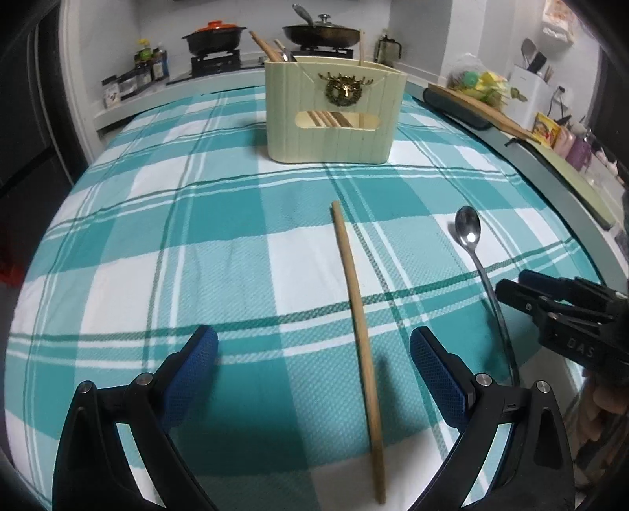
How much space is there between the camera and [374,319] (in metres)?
0.154

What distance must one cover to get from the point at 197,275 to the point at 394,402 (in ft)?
0.531

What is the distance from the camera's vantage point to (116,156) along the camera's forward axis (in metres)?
0.315

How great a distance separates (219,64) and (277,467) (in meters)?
1.015

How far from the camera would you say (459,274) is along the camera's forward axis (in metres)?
0.183

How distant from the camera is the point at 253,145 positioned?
304 mm

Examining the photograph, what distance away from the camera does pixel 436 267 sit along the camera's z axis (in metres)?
0.187

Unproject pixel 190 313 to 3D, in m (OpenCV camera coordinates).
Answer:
(-0.084, 0.036, 0.151)

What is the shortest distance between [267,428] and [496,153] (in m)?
0.619

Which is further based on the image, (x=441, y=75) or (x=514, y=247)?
(x=441, y=75)

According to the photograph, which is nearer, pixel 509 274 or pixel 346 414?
pixel 346 414

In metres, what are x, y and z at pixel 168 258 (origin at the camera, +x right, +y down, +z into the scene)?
(-0.121, -0.002, 0.178)

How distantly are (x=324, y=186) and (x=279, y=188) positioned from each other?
0.047 m

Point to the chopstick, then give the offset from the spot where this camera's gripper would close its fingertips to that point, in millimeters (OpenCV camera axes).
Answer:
[356,299], offset (29, -9, 28)

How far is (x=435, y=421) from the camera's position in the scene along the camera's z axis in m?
0.110

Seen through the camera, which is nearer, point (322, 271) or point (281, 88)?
point (322, 271)

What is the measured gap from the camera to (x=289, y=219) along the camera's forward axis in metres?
0.211

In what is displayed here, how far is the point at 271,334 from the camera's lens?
146mm
